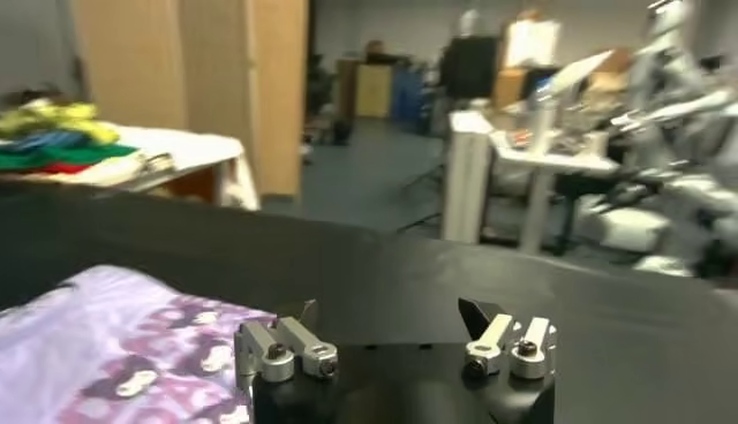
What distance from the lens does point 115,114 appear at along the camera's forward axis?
80.88 inches

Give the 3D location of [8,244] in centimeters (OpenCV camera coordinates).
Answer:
(-57.6, 4.1, 59.7)

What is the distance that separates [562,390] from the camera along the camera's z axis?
1.243ft

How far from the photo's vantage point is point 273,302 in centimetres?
49.3

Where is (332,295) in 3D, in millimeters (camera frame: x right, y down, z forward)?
(-53, 104, 519)

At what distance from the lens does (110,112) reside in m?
2.045

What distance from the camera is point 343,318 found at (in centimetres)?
47.0

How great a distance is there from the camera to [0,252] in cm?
56.9

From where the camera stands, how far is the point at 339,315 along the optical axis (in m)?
0.478

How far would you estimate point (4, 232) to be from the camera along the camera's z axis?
0.644 metres

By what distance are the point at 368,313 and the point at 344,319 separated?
0.112 ft

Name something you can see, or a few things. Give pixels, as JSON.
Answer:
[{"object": "shirt", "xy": [127, 345]}]
